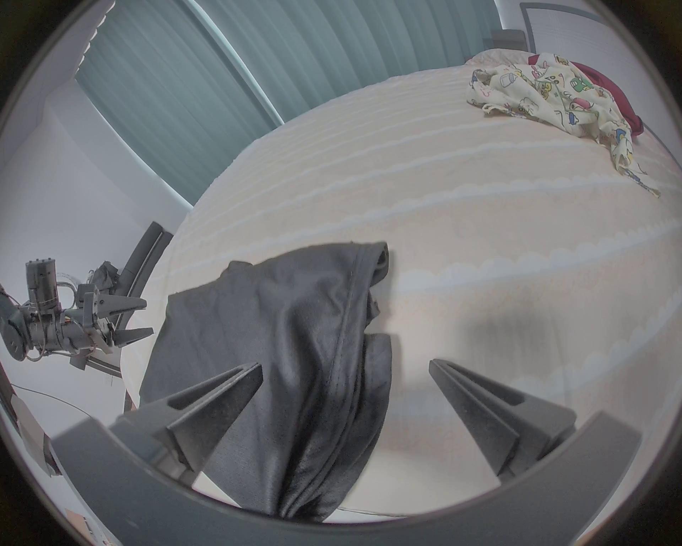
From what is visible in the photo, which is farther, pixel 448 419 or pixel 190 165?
pixel 190 165

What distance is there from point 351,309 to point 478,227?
0.372 feet

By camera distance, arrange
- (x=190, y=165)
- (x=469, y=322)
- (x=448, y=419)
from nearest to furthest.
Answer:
1. (x=448, y=419)
2. (x=469, y=322)
3. (x=190, y=165)

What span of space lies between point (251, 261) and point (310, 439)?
201 millimetres

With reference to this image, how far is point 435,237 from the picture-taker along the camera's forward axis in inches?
5.08

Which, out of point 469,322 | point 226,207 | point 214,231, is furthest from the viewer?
point 226,207

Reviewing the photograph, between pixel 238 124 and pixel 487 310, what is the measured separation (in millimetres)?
1844

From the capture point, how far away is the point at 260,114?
41.91 inches

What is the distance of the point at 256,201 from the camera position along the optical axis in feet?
1.053

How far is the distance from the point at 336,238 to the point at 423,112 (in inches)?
12.87

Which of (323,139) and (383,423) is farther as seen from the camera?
(323,139)

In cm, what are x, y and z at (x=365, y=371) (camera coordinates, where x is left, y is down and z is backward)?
(-1.4, 5.4, -9.3)

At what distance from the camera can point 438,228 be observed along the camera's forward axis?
0.132 meters

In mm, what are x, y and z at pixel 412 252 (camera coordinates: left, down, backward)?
(-54, -16, -132)

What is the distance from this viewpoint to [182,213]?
170.2 cm

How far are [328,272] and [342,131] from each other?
0.387 metres

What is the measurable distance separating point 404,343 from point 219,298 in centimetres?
17.5

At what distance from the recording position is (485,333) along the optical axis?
0.278 ft

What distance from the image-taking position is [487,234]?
111 mm

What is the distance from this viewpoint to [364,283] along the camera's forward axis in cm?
10.9

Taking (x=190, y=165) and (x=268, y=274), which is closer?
(x=268, y=274)

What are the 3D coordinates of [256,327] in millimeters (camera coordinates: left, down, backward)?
(60, 38, -122)

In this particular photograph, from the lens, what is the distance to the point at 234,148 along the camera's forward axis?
1298mm
